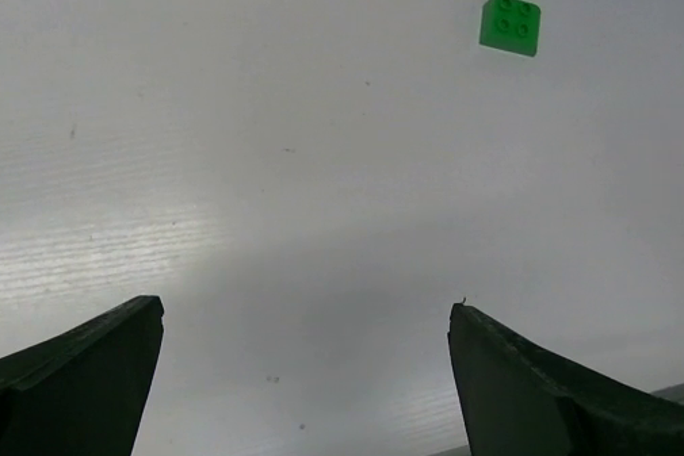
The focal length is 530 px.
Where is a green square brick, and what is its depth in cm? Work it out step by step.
Location: (509, 26)
Edge pixels: (481, 17), (538, 31)
Size in pixels = sqrt((538 - 481)^2 + (31 - 17)^2) = 59 px
Actual size ≈ 4.4 cm
Distance = focal length * actual size / size in pixels = 530 * 4.4 / 59 = 39.5 cm
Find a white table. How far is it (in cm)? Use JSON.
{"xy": [163, 127], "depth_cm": 35.6}
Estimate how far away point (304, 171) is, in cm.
37.6
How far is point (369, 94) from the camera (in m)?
0.387
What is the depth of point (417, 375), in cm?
39.1
